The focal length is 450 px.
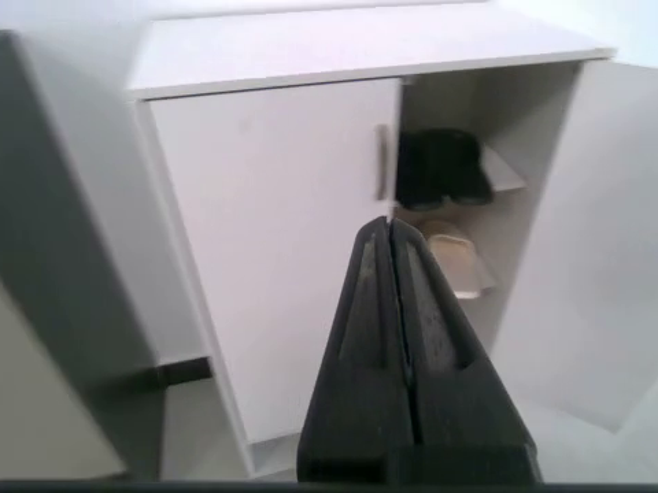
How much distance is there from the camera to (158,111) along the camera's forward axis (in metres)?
0.405

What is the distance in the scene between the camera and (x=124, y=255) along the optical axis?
81.1 cm

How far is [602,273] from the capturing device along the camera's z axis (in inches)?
23.44

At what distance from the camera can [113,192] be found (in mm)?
736

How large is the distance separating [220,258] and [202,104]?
0.176m

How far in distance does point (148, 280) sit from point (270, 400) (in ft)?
1.079

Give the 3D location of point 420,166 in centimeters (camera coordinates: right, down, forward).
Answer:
(12.7, -11.2, 63.9)

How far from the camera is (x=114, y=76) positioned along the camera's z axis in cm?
63.6

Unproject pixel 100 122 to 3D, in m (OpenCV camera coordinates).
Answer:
(-0.323, -0.176, 0.669)

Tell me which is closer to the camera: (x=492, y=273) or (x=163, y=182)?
(x=163, y=182)

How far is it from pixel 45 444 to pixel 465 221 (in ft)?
2.472

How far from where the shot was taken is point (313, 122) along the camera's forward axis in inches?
17.39

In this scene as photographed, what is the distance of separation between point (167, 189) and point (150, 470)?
625 millimetres

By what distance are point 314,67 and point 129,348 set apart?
632 mm

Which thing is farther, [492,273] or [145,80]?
[492,273]

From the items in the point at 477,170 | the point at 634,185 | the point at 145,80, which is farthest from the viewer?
the point at 477,170

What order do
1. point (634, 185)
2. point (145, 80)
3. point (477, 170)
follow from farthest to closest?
point (477, 170) > point (634, 185) > point (145, 80)

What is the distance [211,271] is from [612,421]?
0.696m

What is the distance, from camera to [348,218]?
1.715 feet

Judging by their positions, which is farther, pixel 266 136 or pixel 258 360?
pixel 258 360

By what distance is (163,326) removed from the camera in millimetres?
935

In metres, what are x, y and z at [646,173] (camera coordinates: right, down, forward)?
(0.357, -0.083, 0.501)

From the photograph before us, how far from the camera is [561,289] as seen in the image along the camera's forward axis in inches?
25.31
